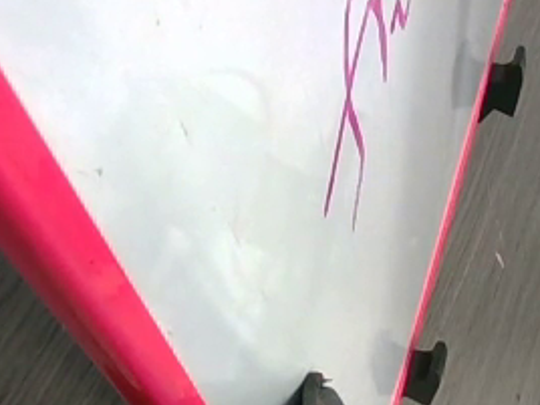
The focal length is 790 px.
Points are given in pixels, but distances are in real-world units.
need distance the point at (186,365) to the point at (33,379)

135 mm

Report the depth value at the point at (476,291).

369 mm

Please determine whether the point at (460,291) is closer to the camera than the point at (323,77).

no

